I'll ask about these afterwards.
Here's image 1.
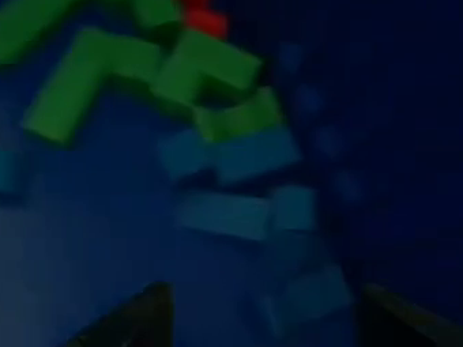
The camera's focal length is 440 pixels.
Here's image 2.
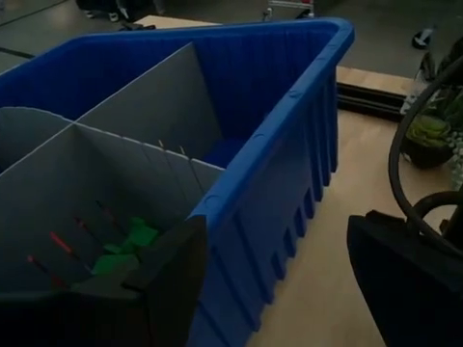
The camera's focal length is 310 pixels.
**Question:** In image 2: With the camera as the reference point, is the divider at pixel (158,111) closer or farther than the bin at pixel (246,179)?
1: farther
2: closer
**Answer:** 1

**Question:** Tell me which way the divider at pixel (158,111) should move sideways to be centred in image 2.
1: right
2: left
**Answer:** 1

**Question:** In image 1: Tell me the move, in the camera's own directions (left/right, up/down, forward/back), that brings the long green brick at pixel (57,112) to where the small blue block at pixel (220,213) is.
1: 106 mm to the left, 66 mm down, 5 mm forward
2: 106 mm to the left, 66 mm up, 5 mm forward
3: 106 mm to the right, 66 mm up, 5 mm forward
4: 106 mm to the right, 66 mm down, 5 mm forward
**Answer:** 4

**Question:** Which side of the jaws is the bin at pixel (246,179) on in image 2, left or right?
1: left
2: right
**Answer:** 1

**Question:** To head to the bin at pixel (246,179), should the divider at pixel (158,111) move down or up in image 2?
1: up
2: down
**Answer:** 2

